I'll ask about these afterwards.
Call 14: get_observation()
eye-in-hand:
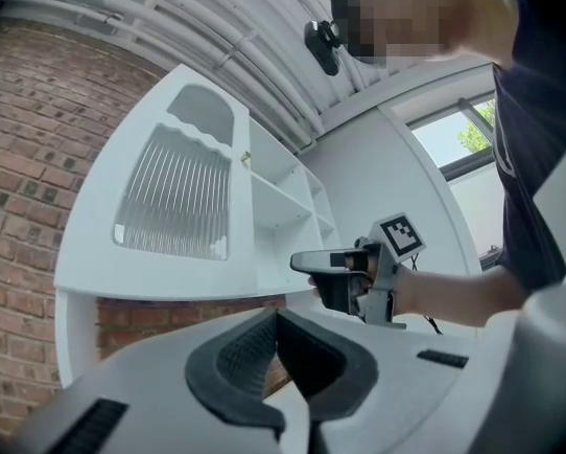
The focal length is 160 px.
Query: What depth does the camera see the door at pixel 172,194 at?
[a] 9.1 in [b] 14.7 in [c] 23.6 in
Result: a
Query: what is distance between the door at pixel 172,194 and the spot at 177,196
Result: 0.3 in
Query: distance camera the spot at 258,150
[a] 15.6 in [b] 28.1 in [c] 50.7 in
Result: b
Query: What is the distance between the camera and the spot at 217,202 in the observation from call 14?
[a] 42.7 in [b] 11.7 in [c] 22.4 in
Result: b
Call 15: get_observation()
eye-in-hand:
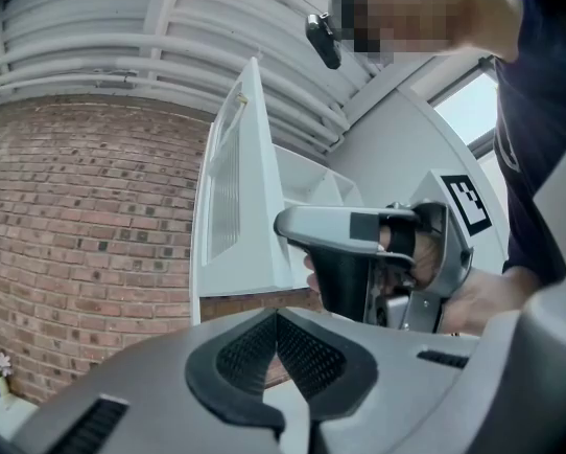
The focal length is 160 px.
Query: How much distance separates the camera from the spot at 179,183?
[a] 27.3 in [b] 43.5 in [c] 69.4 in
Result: a
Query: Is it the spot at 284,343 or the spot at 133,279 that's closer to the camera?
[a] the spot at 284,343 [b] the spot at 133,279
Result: a
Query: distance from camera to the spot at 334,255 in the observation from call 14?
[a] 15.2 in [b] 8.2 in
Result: b
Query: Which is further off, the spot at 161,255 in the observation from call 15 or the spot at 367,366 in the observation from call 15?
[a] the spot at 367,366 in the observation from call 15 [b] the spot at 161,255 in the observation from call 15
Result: b
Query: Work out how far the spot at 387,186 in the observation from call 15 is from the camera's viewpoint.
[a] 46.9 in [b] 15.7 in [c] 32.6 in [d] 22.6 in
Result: a
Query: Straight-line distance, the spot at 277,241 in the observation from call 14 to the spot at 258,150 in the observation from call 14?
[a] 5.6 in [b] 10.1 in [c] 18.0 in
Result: c
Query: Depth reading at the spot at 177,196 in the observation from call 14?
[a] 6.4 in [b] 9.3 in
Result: b
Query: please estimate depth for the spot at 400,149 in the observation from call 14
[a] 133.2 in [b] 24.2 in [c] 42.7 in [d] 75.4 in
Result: c
